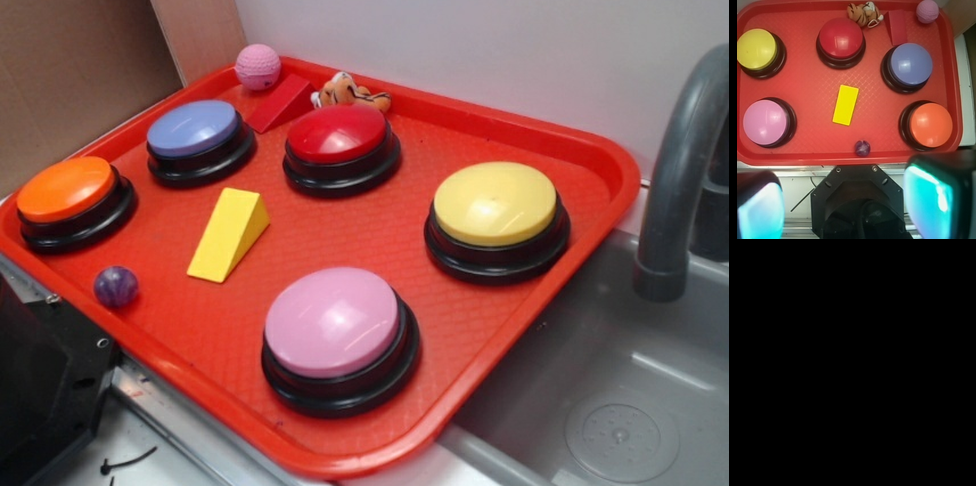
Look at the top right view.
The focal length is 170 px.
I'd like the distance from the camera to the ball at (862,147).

The depth is 0.26 metres.

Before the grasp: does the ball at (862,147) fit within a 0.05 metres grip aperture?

Yes

